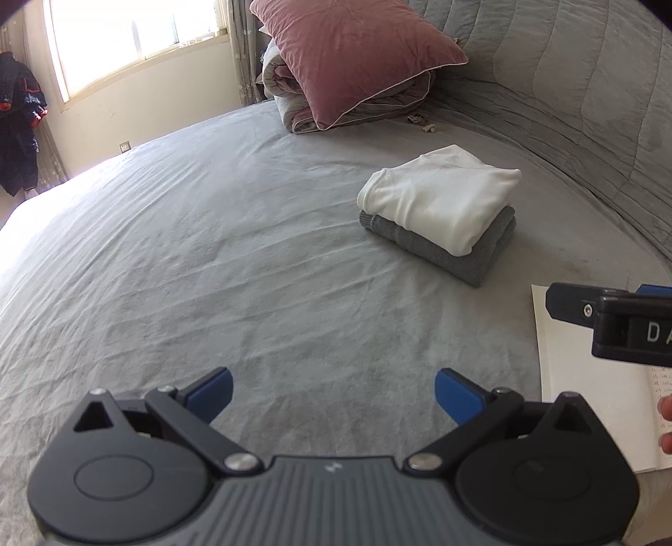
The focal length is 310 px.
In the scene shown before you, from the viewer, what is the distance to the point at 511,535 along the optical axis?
35 mm

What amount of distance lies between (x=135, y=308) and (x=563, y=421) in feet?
1.552

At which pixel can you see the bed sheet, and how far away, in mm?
(209, 251), 456 mm

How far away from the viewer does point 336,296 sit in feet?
1.198

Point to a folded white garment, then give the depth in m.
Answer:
(441, 197), 0.348 m

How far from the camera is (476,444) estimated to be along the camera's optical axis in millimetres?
65

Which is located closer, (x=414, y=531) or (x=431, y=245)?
(x=414, y=531)

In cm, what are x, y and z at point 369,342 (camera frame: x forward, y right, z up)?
(31.5, 3.7, -4.7)

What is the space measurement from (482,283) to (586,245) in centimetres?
22.6

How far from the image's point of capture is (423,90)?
77.5 centimetres

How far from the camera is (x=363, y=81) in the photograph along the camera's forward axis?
59.1cm

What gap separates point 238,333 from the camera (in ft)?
1.121

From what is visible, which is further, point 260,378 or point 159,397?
point 260,378

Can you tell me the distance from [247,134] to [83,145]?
1965 mm

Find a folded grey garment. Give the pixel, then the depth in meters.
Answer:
(474, 256), 0.342 meters

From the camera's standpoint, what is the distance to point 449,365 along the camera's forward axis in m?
0.284

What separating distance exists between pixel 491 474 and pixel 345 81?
758 mm

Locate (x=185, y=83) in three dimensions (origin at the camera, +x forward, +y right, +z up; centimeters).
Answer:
(171.3, -108.0, 155.3)

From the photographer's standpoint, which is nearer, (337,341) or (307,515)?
(307,515)

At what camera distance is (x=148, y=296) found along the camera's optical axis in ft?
1.316
